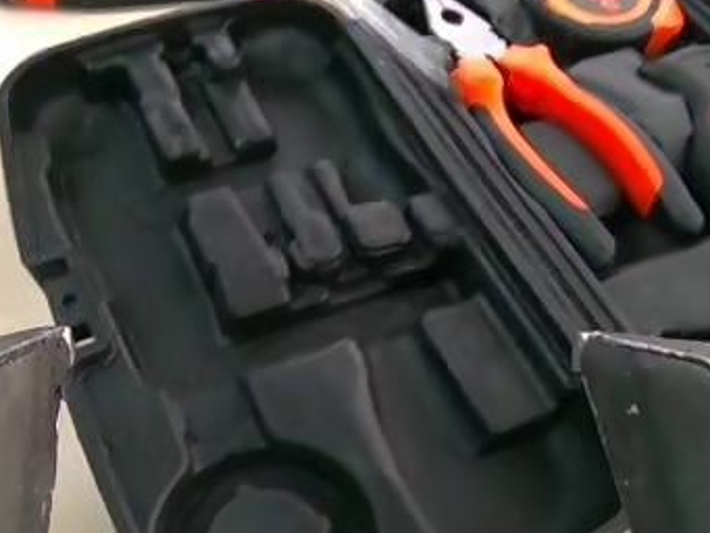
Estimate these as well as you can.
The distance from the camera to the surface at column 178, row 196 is twelve inches.
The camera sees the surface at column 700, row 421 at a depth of three inches.
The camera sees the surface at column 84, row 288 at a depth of ten inches.
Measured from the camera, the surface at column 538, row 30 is fourteen inches away.
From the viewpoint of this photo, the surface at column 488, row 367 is ten inches away.
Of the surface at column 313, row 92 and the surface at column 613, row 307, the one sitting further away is the surface at column 313, row 92.
